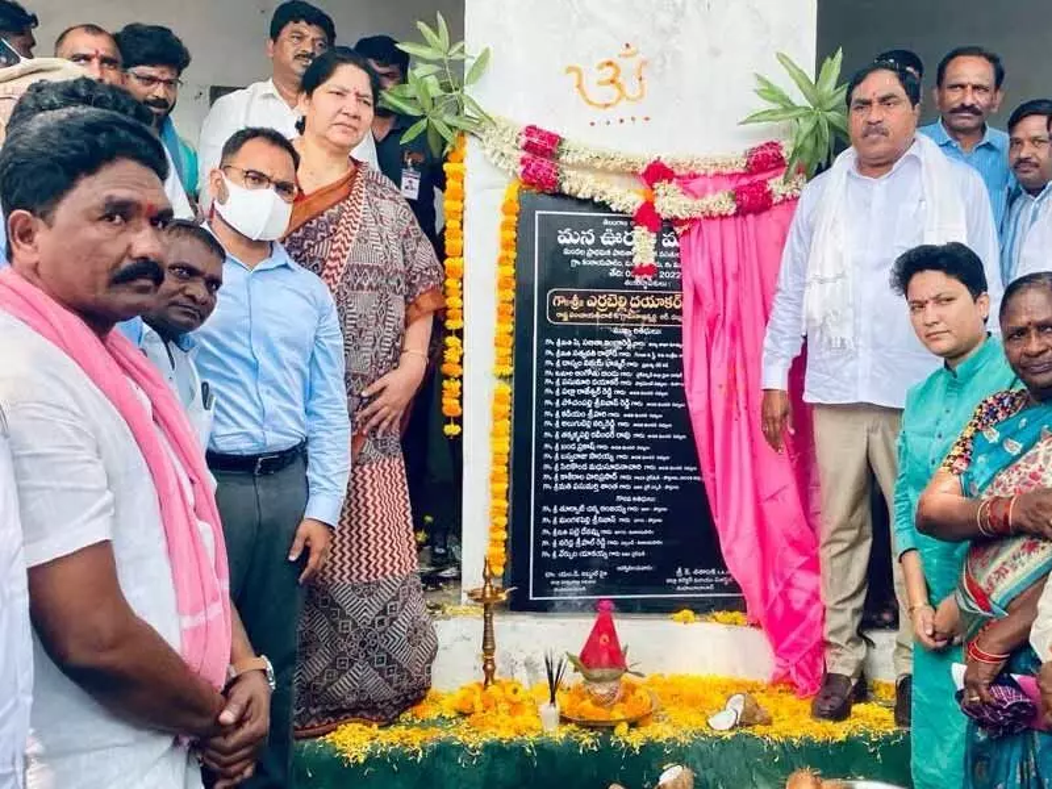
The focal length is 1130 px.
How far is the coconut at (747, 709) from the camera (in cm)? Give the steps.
Edge pixels: (727, 700), (769, 722)
Physical size ≈ 17.8 cm
Size in pixels = √((769 − 727)² + (722 − 700)²) = 47 px
Distance from the camera = focal length × physical size ÷ size in pixels = 1130 × 17.8 ÷ 47 = 428.0 cm
